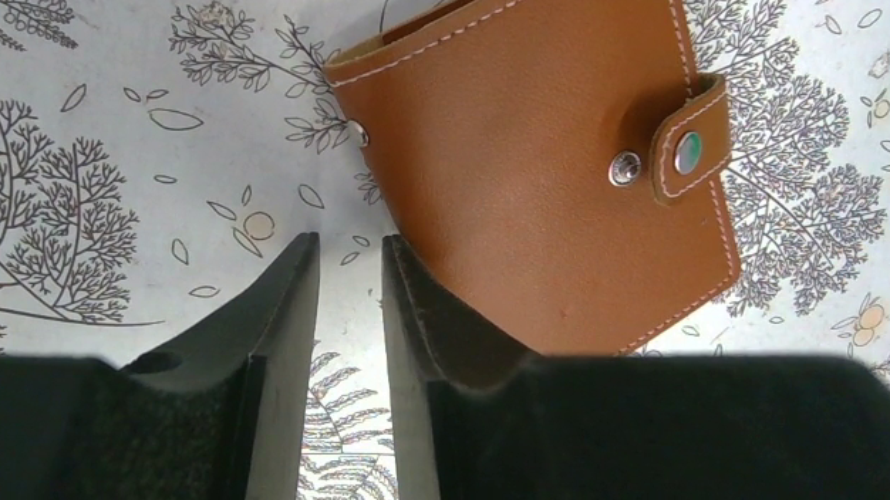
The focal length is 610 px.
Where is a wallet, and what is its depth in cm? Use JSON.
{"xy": [539, 115], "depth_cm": 13.2}
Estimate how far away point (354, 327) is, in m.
0.161
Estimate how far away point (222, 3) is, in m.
0.128
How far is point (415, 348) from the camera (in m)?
0.086
